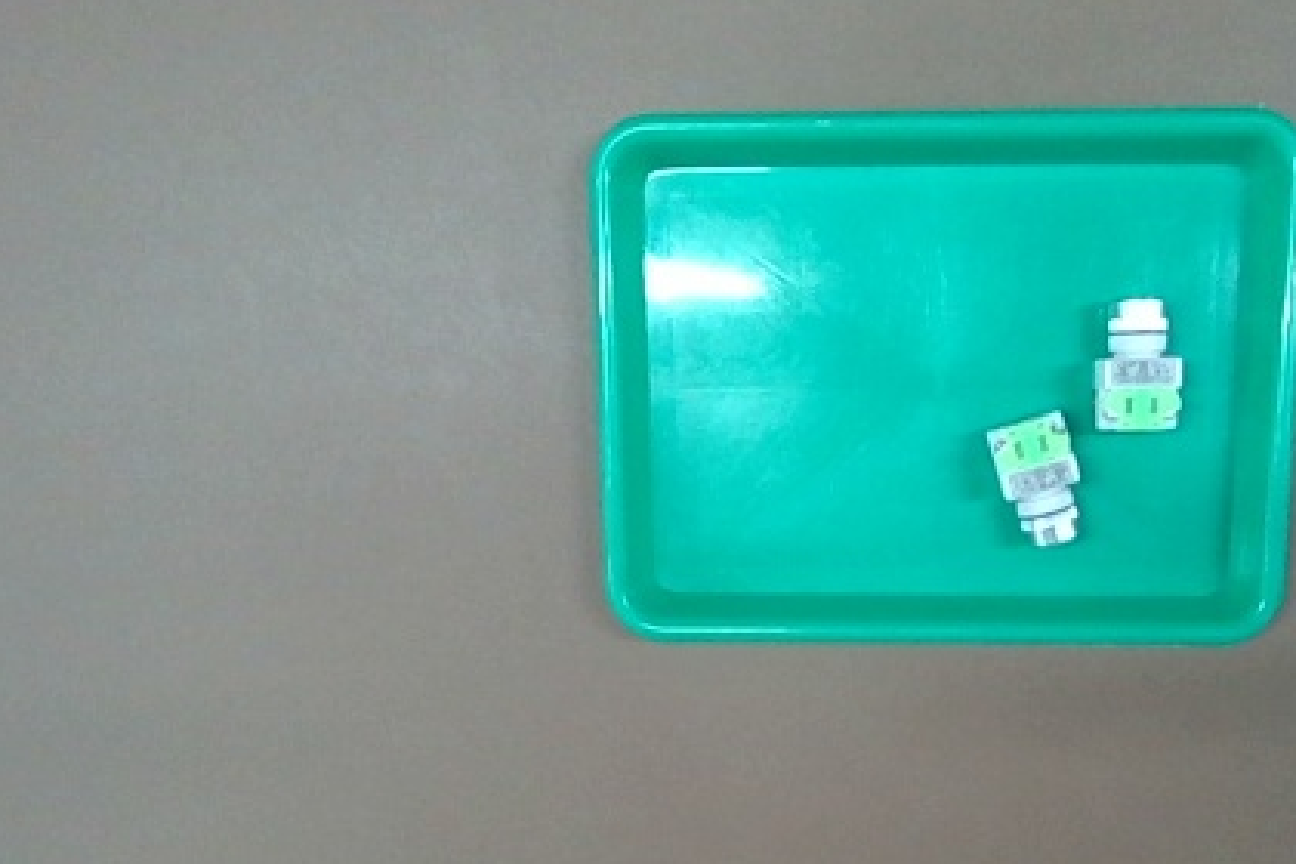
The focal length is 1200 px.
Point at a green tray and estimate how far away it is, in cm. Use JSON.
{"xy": [837, 291], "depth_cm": 59.4}
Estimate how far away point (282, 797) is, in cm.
65.9
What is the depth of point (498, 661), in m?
0.64
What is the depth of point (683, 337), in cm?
60.1
